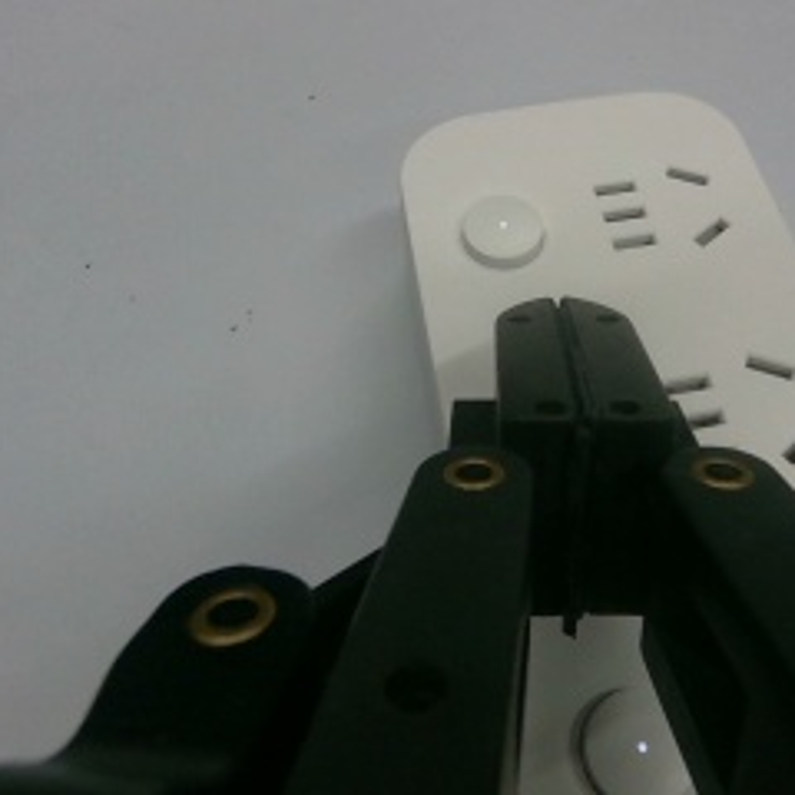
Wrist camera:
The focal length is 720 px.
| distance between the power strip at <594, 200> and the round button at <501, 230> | 0.8 inches. |
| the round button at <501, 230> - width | 0.6 inches. |
